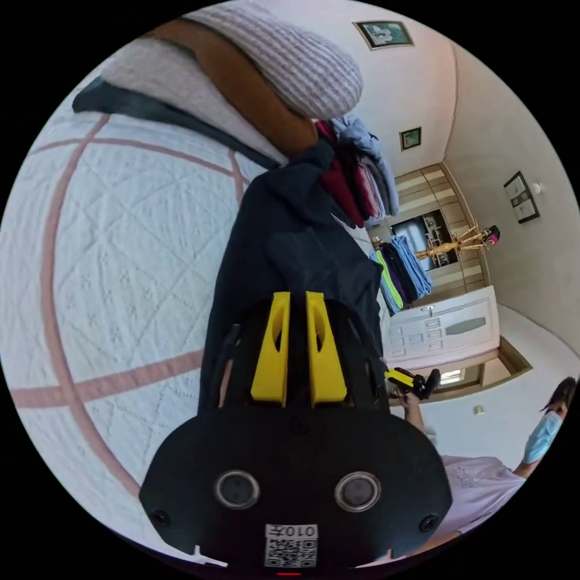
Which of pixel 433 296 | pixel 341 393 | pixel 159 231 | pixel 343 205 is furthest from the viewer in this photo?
pixel 433 296

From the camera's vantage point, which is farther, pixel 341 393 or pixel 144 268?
pixel 144 268

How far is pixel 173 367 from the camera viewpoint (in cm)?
10.2

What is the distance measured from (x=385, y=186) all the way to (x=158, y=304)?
1.866ft

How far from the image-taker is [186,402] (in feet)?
0.326

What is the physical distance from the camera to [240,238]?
0.188 m

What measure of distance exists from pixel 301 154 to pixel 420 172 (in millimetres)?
5099

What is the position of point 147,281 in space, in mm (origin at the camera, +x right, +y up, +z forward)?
(-111, 11, 102)

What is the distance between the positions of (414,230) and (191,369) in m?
5.026

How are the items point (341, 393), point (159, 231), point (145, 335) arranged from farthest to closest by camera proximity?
point (159, 231)
point (145, 335)
point (341, 393)

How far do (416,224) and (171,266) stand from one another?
5.048m

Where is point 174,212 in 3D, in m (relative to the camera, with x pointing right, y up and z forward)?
(-0.113, 0.080, 0.127)

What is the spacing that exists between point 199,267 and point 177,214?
0.196ft

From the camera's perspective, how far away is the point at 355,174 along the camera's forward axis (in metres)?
0.357

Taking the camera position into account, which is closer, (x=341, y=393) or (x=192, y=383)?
(x=341, y=393)

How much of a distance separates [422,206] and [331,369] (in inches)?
196.11

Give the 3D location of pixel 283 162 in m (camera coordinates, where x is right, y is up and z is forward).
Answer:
(-0.018, 0.273, 0.282)

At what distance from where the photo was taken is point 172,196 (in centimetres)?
12.6

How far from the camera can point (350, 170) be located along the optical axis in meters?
0.347

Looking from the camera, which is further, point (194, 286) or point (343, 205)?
point (343, 205)

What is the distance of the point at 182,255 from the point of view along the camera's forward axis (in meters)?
0.130

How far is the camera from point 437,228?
3.144 metres

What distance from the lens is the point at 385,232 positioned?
3812 mm
